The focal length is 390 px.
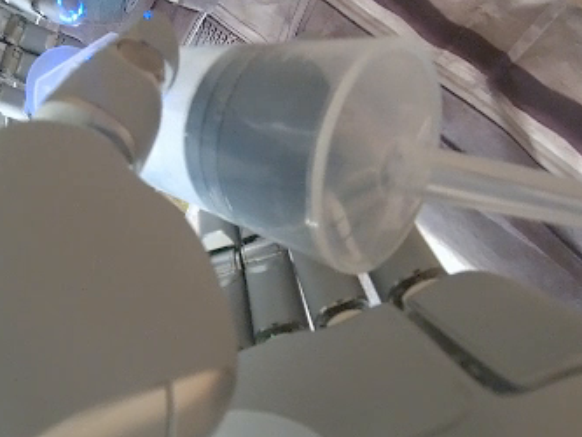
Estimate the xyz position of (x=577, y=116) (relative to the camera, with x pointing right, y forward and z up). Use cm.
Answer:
(33.1, 50.8, 10.8)

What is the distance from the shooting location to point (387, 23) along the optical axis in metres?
0.561

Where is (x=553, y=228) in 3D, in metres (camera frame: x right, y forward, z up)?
(0.324, 0.531, -0.013)

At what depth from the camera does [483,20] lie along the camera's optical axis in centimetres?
53.9

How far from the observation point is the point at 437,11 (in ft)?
1.806

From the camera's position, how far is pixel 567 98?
50.9cm

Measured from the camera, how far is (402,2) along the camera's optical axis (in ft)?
1.833

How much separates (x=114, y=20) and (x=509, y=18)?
73.5 centimetres

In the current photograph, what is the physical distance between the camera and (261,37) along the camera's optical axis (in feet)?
2.289

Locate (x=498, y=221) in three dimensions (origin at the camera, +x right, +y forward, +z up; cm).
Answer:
(26.0, 53.1, -0.5)

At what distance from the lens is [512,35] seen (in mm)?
529

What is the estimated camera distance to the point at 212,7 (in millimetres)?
718

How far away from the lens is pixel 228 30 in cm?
71.8
